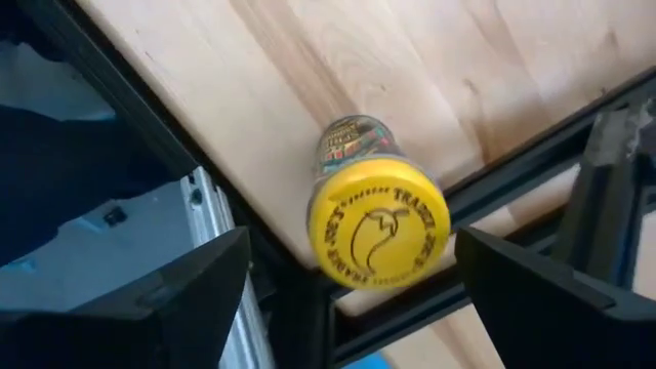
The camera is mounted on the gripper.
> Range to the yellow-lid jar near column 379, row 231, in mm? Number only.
112
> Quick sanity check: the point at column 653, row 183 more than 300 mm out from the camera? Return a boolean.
False
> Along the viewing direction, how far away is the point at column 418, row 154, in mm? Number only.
211
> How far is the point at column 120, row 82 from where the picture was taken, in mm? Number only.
198
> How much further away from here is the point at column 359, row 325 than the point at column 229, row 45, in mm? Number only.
61
